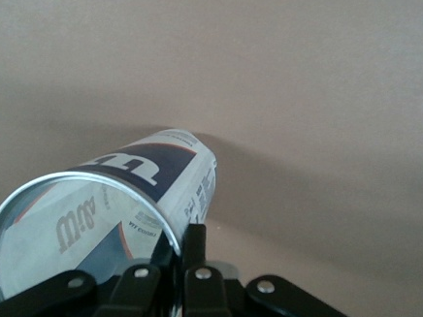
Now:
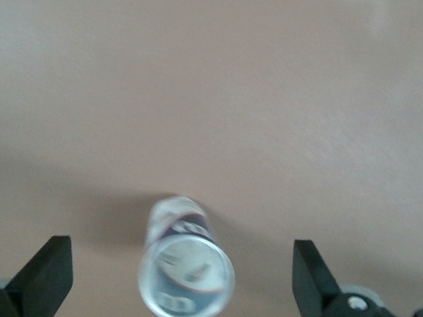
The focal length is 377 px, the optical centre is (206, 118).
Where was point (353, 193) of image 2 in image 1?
out of view
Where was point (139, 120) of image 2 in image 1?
[124, 11]
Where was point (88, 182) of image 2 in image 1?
[69, 112]
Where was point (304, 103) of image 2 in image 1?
out of view
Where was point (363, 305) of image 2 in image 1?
on the gripper
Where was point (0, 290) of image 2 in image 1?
on the gripper
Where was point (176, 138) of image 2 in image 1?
[182, 29]
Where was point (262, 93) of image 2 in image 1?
out of view
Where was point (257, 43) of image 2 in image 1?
out of view
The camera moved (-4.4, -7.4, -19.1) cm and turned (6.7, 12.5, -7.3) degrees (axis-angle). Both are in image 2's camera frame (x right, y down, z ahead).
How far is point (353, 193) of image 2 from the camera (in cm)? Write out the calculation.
In image 1: out of view, so can't triangulate
Estimated depth ~ 54.9 cm
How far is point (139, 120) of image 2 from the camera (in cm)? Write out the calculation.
In image 1: (124, 11)
Lens distortion: small
Without the rotation = (124, 11) rotated by (-6.7, -12.5, 7.3) degrees = (49, 36)
Disparity in x = 49 - 139 = -90 px
Pixels from centre = 49 - 206 = -157 px
Depth = (focal length * move right - pixels from centre * move ahead) / disparity = (377 * (-4.4) - (-157) * (-19.1)) / (-90) = (-1658.8 - 2998.7) / (-90) = -4657.5 / (-90) = 51.8 cm
